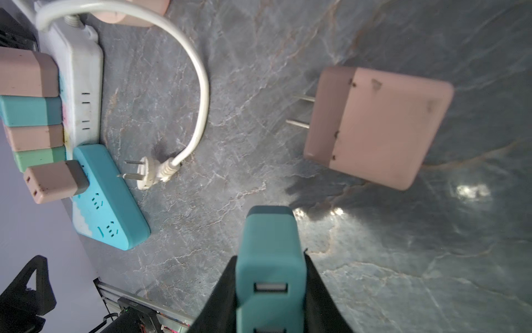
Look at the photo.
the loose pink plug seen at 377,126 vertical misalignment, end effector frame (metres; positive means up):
0.067
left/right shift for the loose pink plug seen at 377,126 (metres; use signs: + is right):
0.044
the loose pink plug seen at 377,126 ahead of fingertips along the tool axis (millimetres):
11
